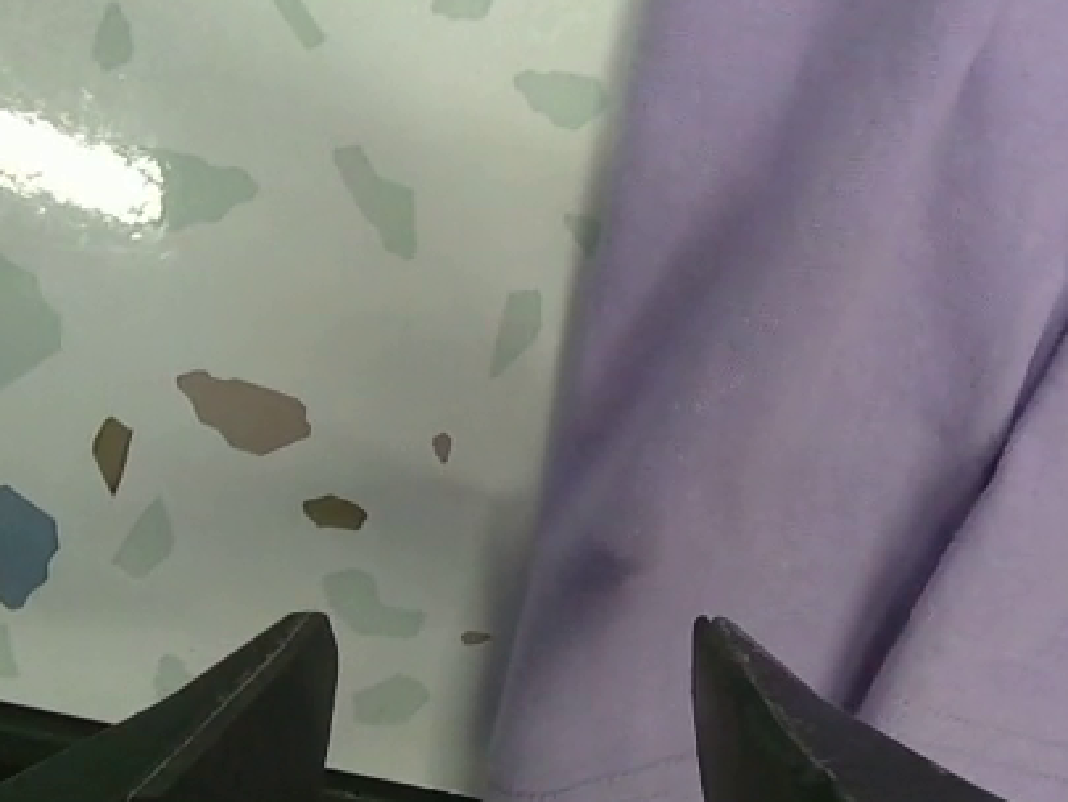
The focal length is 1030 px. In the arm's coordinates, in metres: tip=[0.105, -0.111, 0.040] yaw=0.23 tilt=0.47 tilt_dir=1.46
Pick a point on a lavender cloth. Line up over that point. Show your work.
Lavender cloth: pixel (979, 370)
Spot straight below the gripper: (483, 535)
Offset right in the image ≈ 0.089 m
Offset up in the image ≈ 0.025 m
Image right, in the arm's axes = (cos(yaw), sin(yaw)) = (cos(0.23), sin(0.23)) = (0.974, 0.228)
Image up, in the arm's axes = (-sin(yaw), cos(yaw)) = (-0.228, 0.974)
Move = offset right × image right + offset up × image up = 0.089 × (0.974, 0.228) + 0.025 × (-0.228, 0.974) = (0.081, 0.045) m
Goal = tip + move = (0.105, -0.111) + (0.081, 0.045) = (0.186, -0.066) m
Distance to move = √(0.081² + 0.045²) = 0.093 m
Lined up before moving (within 0.02 m)? 0.093 ≥ 0.02, so no
